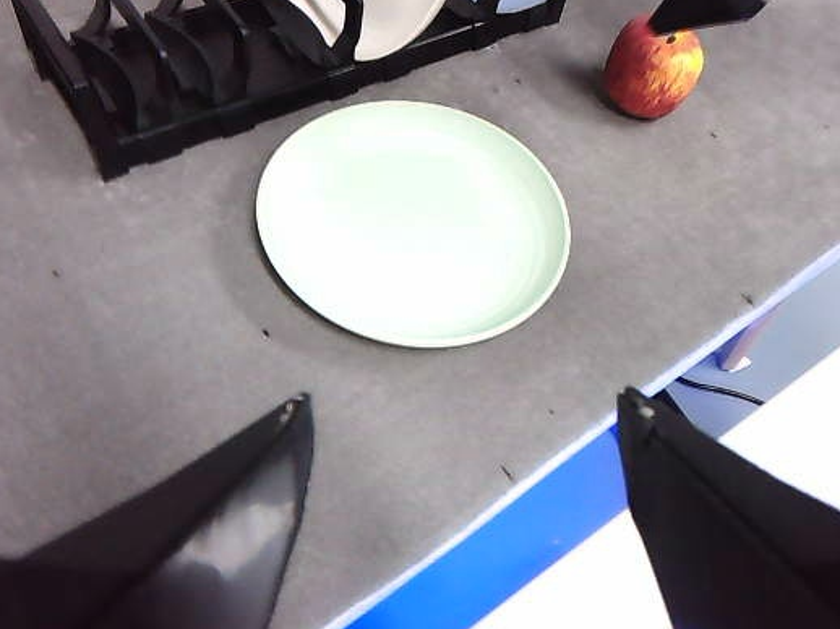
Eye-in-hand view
Query: If something struck the apple on its left as seen in the photo, would the apple move toward the middle or the edge of the frame?
[A] the edge
[B] the middle
Result: A
Query: Which is more likely to get stuck when fed through a small hole, the cream-white plate at [412, 221] or the apple?
[A] the cream-white plate
[B] the apple
Result: A
Query: If told to leave out the wider object, which of the apple or the cream-white plate at [412, 221] would you keep?
[A] the apple
[B] the cream-white plate
Result: A
Query: Using clock directions with 12 straight ahead, is the apple nearer 9 o'clock or 3 o'clock for someone in front of the camera facing it?
[A] 9 o'clock
[B] 3 o'clock
Result: A
